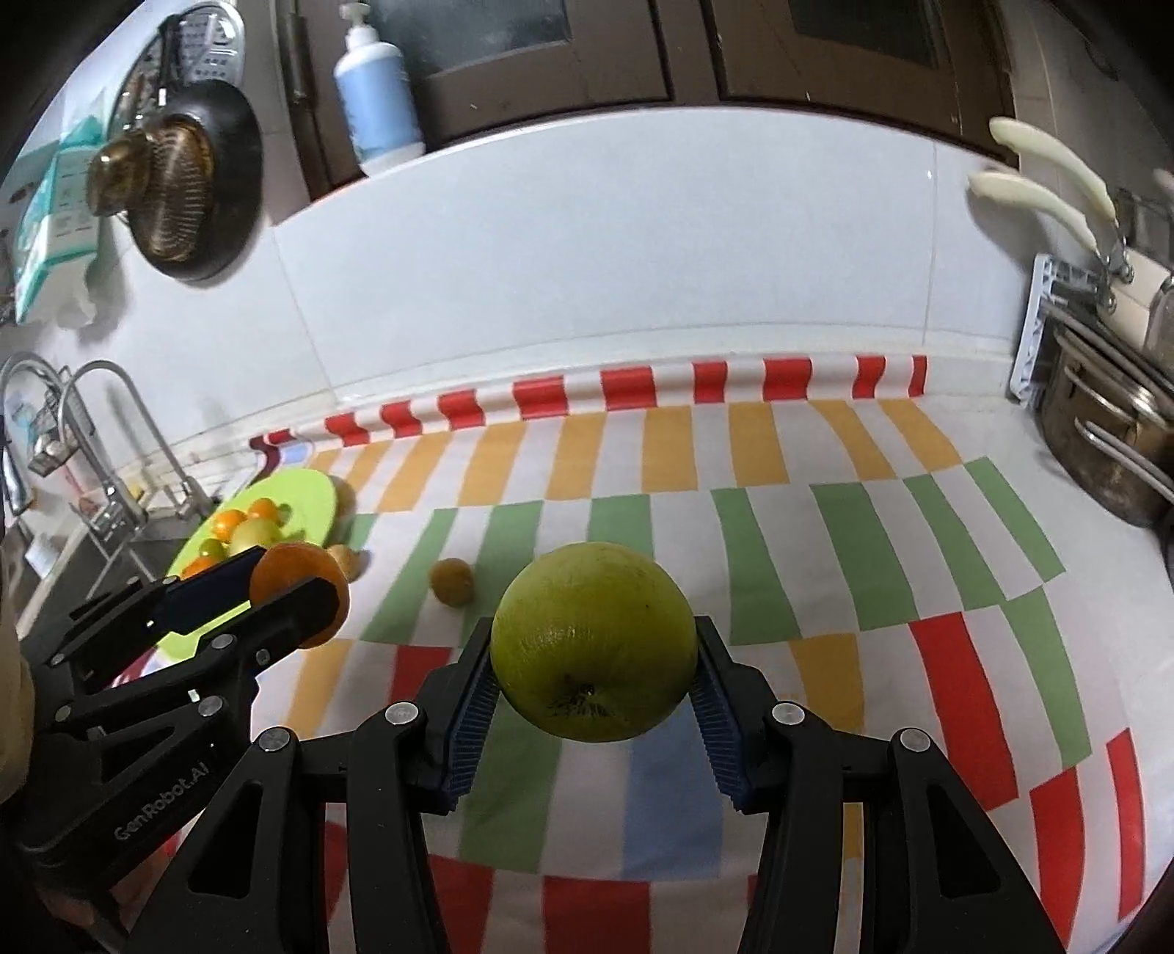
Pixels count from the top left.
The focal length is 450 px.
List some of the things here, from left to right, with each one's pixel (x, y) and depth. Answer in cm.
green plate: [309, 496], 34.4 cm
small brown fruit: [348, 560], 27.2 cm
small brown fruit: [450, 579], 24.3 cm
striped tablecloth: [883, 574], 21.6 cm

